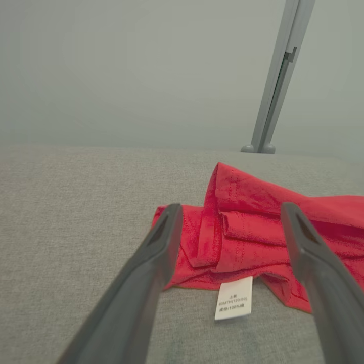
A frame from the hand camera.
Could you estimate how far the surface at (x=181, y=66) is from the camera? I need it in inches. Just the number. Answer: 21.5
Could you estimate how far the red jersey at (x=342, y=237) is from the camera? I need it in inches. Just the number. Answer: 7.6
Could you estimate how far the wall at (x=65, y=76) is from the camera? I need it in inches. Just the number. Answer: 21.4
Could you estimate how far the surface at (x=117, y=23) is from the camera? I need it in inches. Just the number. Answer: 19.4
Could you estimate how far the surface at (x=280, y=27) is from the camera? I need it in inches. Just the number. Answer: 20.1
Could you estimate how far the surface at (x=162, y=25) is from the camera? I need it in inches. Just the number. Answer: 19.6
